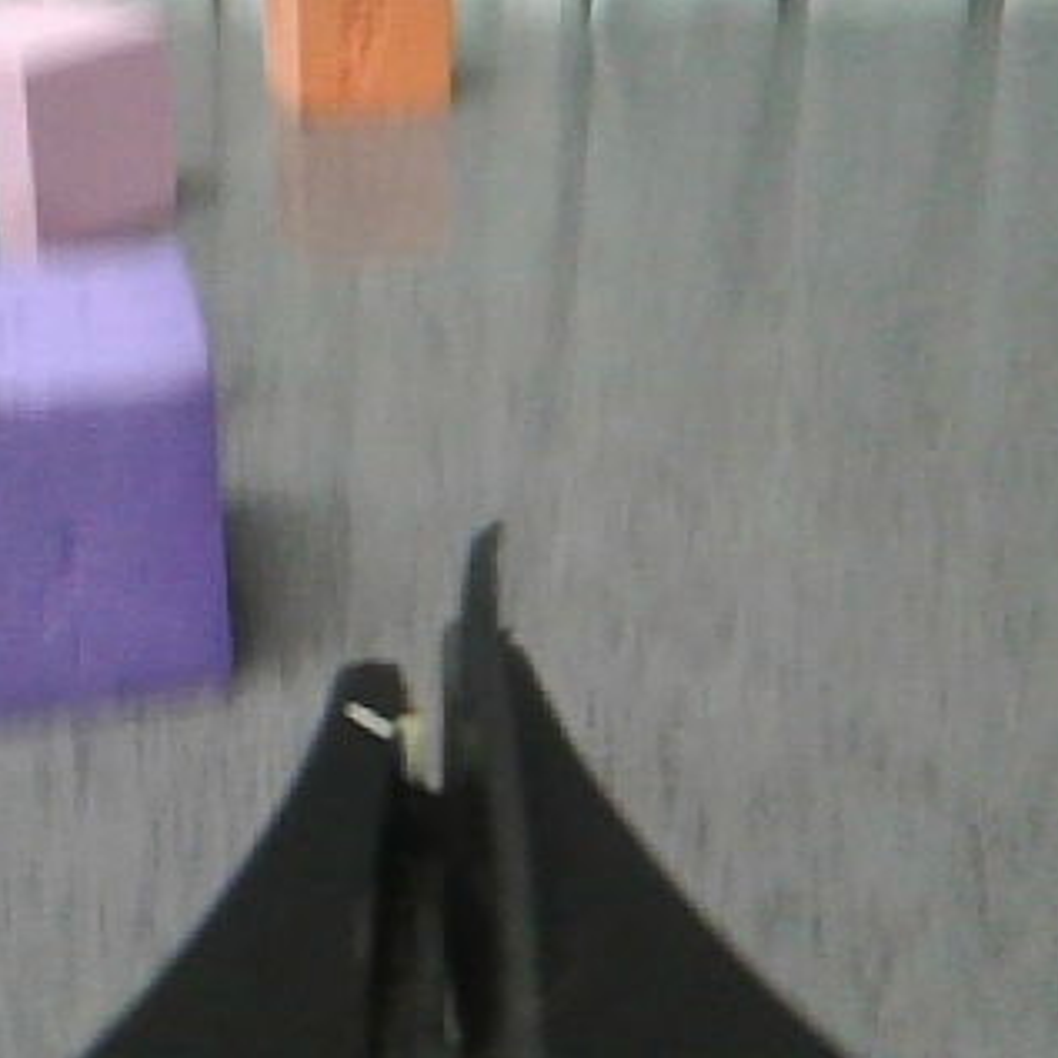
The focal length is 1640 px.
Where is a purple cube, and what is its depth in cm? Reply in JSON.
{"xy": [28, 402], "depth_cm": 26.2}
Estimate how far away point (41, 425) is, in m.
0.264
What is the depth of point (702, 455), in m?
0.366
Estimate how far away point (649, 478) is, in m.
0.356
